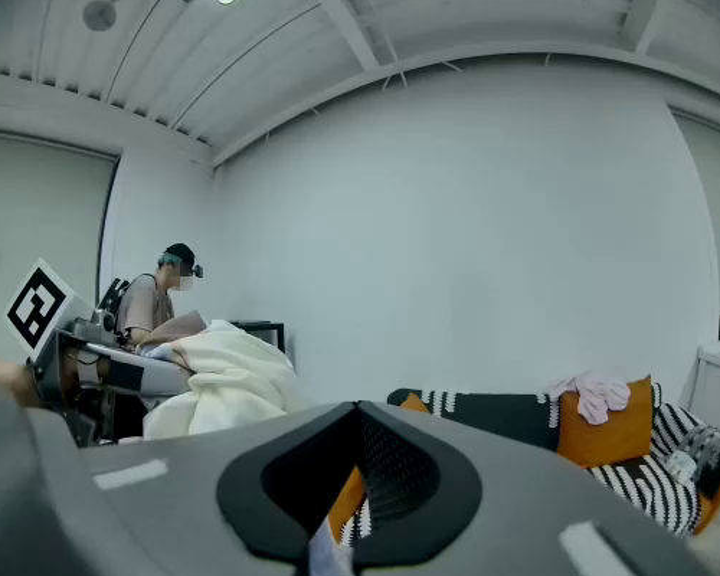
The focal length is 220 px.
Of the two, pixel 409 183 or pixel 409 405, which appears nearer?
pixel 409 405

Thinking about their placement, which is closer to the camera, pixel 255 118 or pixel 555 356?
pixel 555 356

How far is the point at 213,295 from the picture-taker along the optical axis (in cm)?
208.2

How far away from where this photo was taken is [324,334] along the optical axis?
1.421m

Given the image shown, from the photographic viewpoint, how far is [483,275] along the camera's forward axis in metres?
1.023

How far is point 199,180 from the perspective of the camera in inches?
78.84

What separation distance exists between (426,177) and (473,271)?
1.964 feet

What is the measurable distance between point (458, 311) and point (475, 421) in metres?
0.570

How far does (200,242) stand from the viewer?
201.4 centimetres

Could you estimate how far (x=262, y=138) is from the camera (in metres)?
1.894

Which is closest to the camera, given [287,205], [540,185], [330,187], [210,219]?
[540,185]

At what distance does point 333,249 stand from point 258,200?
99.8cm

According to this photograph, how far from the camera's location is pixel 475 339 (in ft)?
3.338

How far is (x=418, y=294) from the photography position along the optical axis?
1.165 m

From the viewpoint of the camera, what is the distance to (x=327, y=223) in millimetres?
1457

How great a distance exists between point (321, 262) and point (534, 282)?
4.124 feet

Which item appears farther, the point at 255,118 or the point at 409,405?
the point at 255,118

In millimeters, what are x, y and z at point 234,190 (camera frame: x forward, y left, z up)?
(2029, 1318, 1038)

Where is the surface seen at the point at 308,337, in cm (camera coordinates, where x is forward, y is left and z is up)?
(148.1, 36.0, -34.7)

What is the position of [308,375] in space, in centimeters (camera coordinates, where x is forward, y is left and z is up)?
(146.5, 36.9, -62.2)

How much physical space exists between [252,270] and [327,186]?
95.0 centimetres

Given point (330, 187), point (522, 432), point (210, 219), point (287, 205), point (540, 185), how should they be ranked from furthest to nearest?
point (210, 219) > point (287, 205) > point (330, 187) > point (540, 185) > point (522, 432)

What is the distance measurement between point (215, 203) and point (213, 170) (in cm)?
42.6
